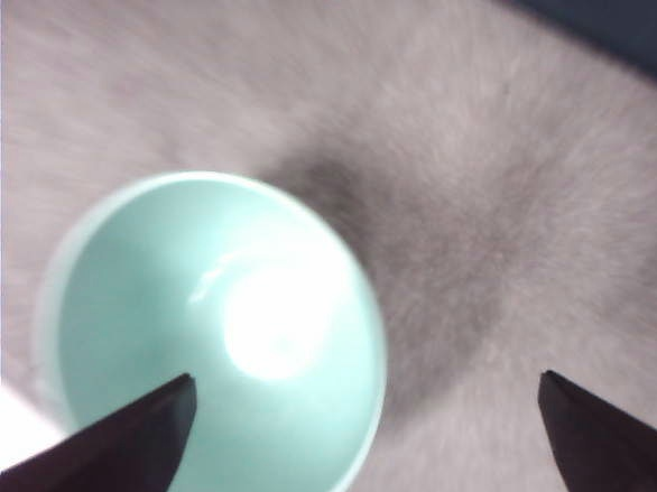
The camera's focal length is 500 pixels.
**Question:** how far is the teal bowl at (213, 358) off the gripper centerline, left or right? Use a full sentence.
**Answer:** The off-center distance of the teal bowl at (213, 358) from the gripper centerline is 64mm to the left.

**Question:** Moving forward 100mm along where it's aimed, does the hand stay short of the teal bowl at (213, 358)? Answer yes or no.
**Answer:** No

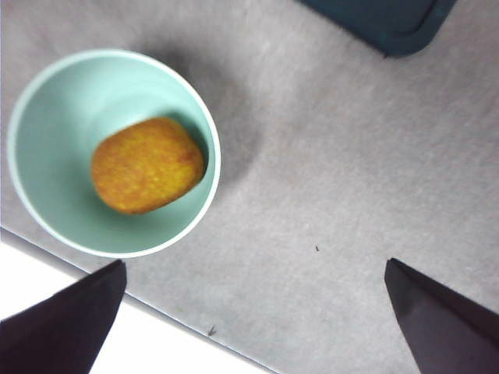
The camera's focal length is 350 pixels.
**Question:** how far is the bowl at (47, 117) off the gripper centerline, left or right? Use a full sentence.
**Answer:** The off-center distance of the bowl from the gripper centerline is 129mm to the left.

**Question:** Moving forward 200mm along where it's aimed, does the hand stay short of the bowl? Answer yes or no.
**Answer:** No

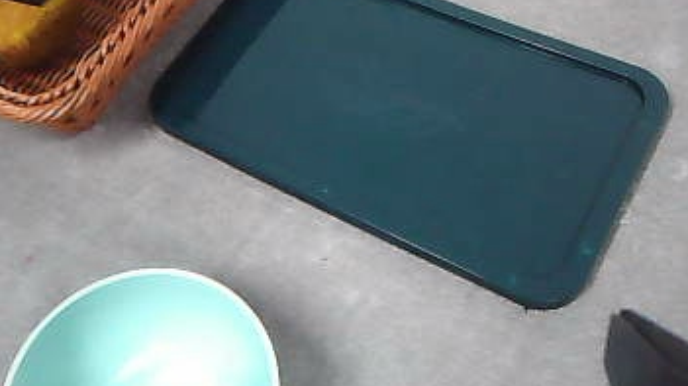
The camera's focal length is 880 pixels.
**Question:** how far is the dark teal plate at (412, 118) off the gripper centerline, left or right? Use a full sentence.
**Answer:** The off-center distance of the dark teal plate from the gripper centerline is 76mm to the right.

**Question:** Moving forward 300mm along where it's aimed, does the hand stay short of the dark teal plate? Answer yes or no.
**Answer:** Yes

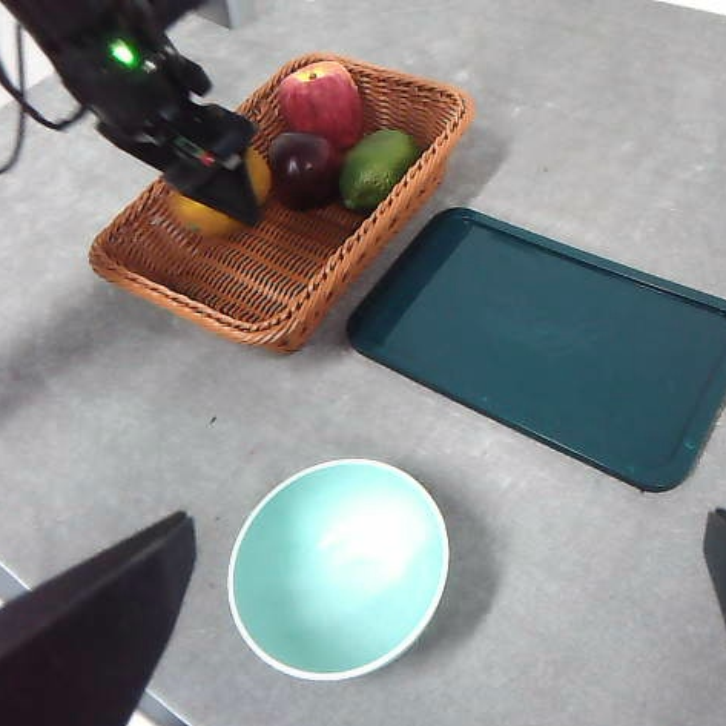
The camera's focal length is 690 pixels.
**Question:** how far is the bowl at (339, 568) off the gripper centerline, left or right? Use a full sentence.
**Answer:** The off-center distance of the bowl from the gripper centerline is 69mm to the left.

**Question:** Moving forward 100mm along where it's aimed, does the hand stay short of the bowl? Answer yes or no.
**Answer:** Yes

